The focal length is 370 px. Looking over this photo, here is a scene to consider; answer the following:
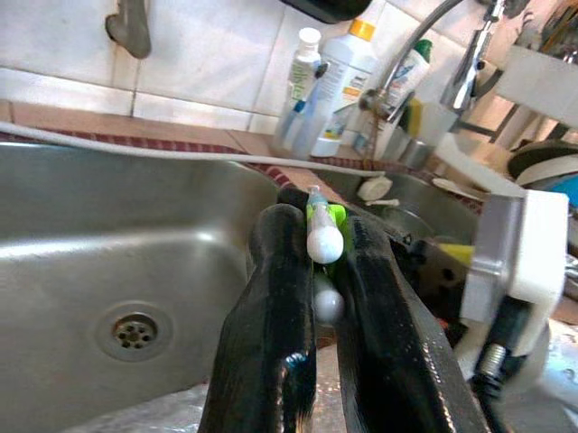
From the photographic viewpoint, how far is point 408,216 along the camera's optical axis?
828 mm

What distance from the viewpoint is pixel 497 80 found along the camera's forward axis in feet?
2.653

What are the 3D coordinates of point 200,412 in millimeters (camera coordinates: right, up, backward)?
(-45, -98, -177)

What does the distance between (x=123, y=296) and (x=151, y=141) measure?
196 mm

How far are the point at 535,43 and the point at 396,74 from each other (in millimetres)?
270

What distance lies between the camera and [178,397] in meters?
0.179

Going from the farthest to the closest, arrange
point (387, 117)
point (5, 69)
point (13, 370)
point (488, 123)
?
point (488, 123) → point (387, 117) → point (5, 69) → point (13, 370)

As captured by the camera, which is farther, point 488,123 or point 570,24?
point 488,123

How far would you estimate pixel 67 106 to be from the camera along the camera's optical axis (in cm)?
44.2

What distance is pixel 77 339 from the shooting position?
1.240 feet

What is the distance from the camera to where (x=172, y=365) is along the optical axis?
1.300ft

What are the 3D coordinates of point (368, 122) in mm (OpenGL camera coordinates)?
(159, 189, -737)

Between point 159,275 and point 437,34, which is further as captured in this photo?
point 437,34

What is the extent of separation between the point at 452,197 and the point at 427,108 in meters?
0.206

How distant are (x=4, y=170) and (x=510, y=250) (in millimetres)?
445

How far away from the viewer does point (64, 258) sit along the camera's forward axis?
443mm

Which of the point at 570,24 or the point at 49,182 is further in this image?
the point at 570,24

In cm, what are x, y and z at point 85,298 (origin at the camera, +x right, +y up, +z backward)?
(-23.9, -9.7, -41.8)

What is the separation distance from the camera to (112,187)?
1.460 ft

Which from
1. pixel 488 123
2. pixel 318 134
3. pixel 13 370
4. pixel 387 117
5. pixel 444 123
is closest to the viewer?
pixel 13 370

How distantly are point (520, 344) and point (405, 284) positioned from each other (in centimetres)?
8.6

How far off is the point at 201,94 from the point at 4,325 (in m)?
0.371

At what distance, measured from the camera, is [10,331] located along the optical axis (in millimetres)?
357
